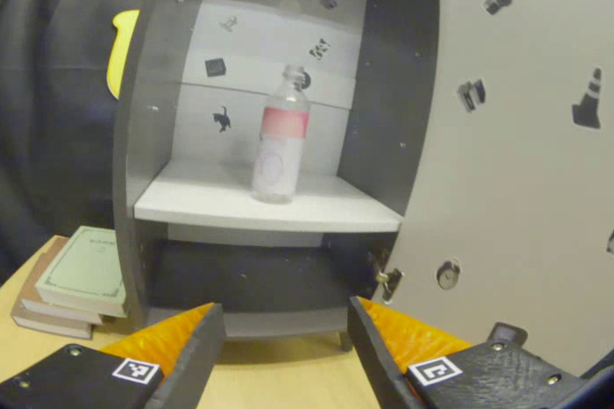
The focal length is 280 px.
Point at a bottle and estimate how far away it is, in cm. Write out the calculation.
Position in the image: (285, 107)
Endpoints: (261, 129), (304, 137)
Apparent span = √((304 - 261)² + (137 - 129)²) = 44 px
Real span ≈ 5.9 cm
Depth = focal length · real span / apparent span = 280 · 5.9 / 44 = 37.5 cm
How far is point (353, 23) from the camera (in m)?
0.571
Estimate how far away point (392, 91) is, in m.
0.458
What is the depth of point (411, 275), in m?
0.333
